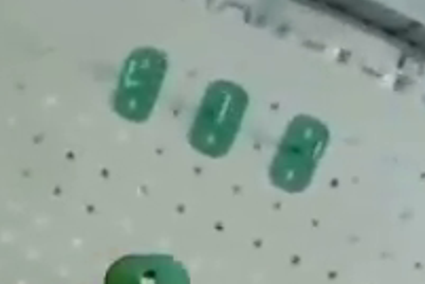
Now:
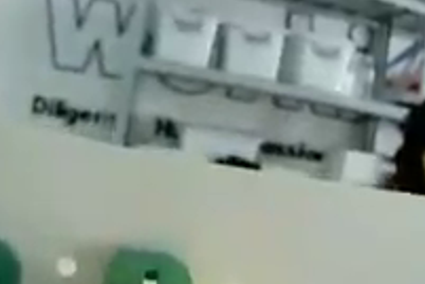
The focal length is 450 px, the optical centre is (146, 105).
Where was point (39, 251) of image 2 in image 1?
[341, 129]
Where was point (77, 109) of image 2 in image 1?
hidden
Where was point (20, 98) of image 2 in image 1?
hidden
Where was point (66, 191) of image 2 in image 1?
[363, 101]
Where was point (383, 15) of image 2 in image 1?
out of view
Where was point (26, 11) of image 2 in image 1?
[161, 0]
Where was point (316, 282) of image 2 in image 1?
out of view
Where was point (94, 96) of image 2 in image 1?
hidden
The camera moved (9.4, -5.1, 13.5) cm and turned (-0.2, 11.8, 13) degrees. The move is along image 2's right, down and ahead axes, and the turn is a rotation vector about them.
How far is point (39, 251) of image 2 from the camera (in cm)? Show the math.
Same point in image 1: (341, 129)
Lens distortion: too large to triangulate
Depth ≈ 12.7 cm
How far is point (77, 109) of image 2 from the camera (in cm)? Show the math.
Same point in image 1: hidden, so can't triangulate
Depth ≈ 255.5 cm
